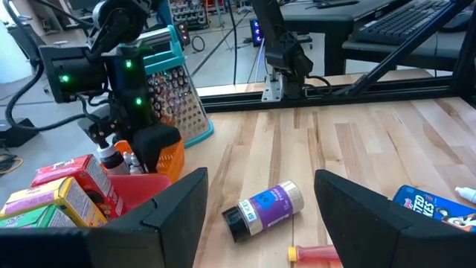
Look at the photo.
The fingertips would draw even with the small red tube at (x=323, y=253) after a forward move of 12.8 cm.
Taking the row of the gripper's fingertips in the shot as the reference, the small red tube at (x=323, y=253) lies below it.
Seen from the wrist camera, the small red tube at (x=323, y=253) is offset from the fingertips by 9.0 cm to the right.
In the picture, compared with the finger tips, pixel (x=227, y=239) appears lower.
